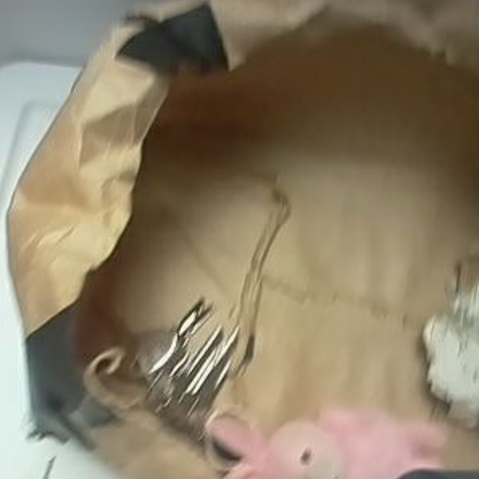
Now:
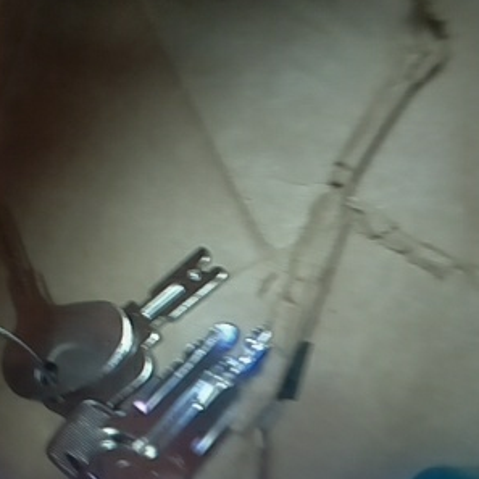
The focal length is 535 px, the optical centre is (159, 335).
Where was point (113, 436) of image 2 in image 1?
[174, 388]
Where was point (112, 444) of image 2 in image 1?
[174, 392]
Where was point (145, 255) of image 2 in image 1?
[175, 305]
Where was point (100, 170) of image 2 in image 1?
[149, 270]
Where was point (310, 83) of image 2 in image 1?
[237, 226]
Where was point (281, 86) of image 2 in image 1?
[225, 228]
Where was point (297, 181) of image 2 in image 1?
[237, 267]
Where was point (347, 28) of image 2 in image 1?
[248, 203]
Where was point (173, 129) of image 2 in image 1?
[180, 250]
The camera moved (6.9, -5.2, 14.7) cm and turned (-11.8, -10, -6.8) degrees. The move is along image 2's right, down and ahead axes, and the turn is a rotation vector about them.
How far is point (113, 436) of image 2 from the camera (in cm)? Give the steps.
Match in image 1: (174, 388)
Lens distortion: small
Corrected for the turn = (174, 388) rotated by (11.8, 10, 6.8) degrees = (269, 284)
Shift in x = 269 - 113 = 156 px
Pixels from centre = 269 - 159 = 110 px
Depth = (focal length * move right - pixels from centre * move ahead) / shift = (535 * 6.9 - 110 * 14.7) / 156 = (3691.5 - 1617) / 156 = 2074.5 / 156 = 13.3 cm
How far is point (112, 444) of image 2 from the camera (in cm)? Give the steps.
Match in image 1: (174, 392)
Lens distortion: small
Corrected for the turn = (174, 392) rotated by (11.8, 10, 6.8) degrees = (269, 288)
Shift in x = 269 - 112 = 157 px
Pixels from centre = 269 - 159 = 110 px
Depth = (focal length * move right - pixels from centre * move ahead) / shift = (535 * 6.9 - 110 * 14.7) / 157 = (3691.5 - 1617) / 157 = 2074.5 / 157 = 13.2 cm
